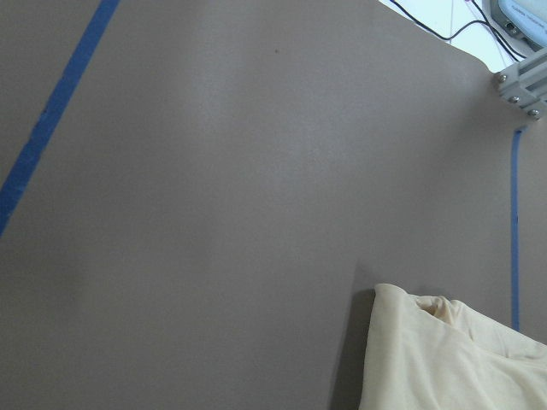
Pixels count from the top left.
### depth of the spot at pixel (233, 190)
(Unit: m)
about 0.267 meters

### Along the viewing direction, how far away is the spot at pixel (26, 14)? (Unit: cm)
about 23.7 centimeters

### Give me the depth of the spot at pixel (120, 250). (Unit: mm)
about 226 millimeters

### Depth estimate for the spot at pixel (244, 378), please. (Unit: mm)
about 238 millimeters

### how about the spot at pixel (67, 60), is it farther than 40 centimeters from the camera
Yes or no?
no

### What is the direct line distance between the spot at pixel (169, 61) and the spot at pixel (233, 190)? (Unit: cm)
about 9.8 centimeters

